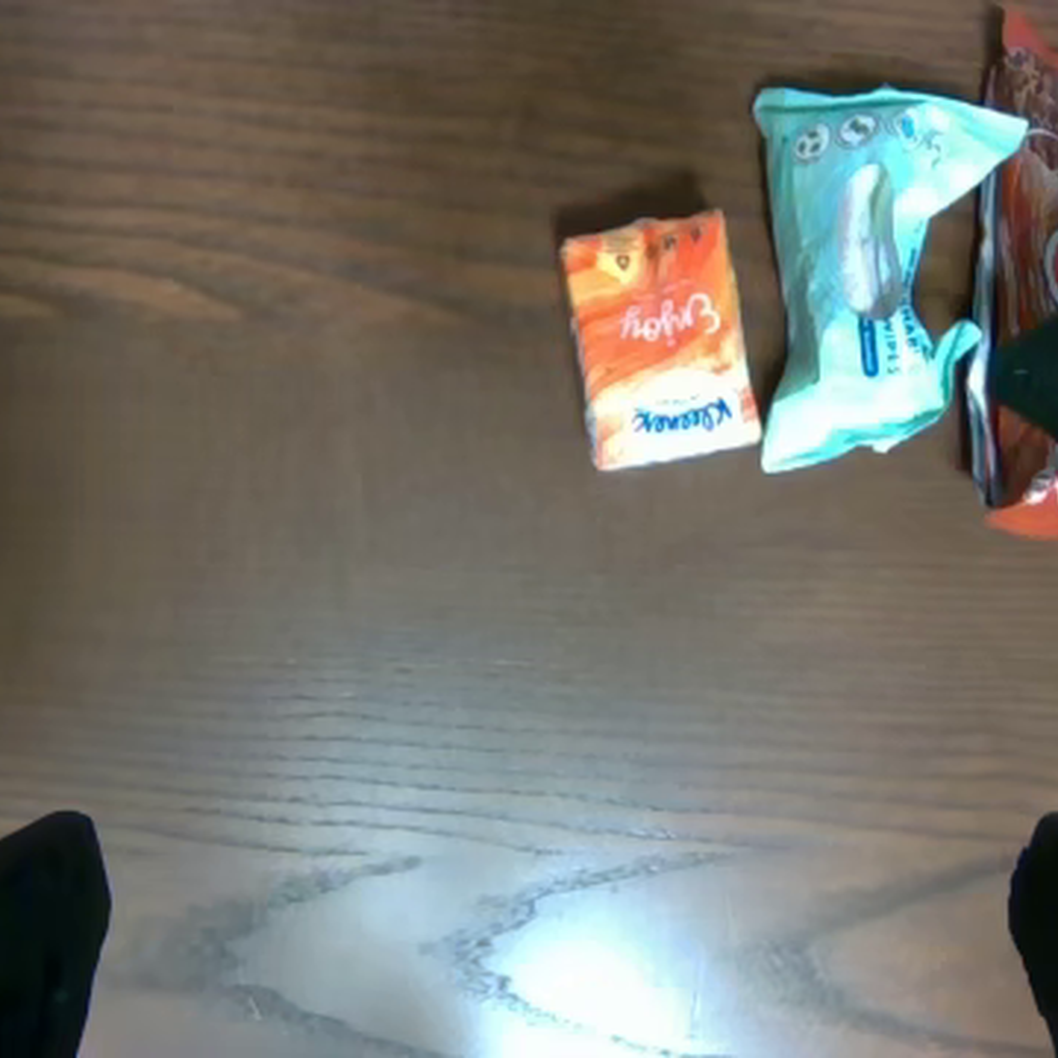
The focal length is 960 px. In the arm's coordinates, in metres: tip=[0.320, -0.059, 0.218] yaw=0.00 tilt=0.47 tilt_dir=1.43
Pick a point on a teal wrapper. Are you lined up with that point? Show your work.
Teal wrapper: pixel (886, 151)
Going straight down, the gripper lands at: (507, 636)
Gap right in the picture ≈ 0.111 m
Gap up in the picture ≈ 0.149 m
Picture right, in the arm's axes = (cos(yaw), sin(yaw)) = (cos(0.00), sin(0.00)) = (1.000, 0.000)
Picture up, in the arm's axes = (-sin(yaw), cos(yaw)) = (0.000, 1.000)
Move = gap right × picture right + gap up × picture up = 0.111 × (1.000, 0.000) + 0.149 × (0.000, 1.000) = (0.111, 0.149) m
Goal = tip + move = (0.320, -0.059) + (0.111, 0.149) = (0.431, 0.090) m
Distance to move = √(0.111² + 0.149²) = 0.186 m
Lined up (within 0.02 m)? 0.186 ≥ 0.02, so no
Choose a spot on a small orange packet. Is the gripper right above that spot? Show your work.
Small orange packet: pixel (645, 268)
Going straight down, the gripper lands at: (507, 636)
Gap right in the picture ≈ 0.041 m
Gap up in the picture ≈ 0.116 m
Picture right, in the arm's axes = (cos(yaw), sin(yaw)) = (cos(0.00), sin(0.00)) = (1.000, 0.000)
Picture up, in the arm's axes = (-sin(yaw), cos(yaw)) = (0.000, 1.000)
Move = gap right × picture right + gap up × picture up = 0.041 × (1.000, 0.000) + 0.116 × (0.000, 1.000) = (0.041, 0.116) m
Goal = tip + move = (0.320, -0.059) + (0.041, 0.116) = (0.361, 0.057) m
Distance to move = √(0.041² + 0.116²) = 0.123 m
Lined up (within 0.02 m)? 0.123 ≥ 0.02, so no
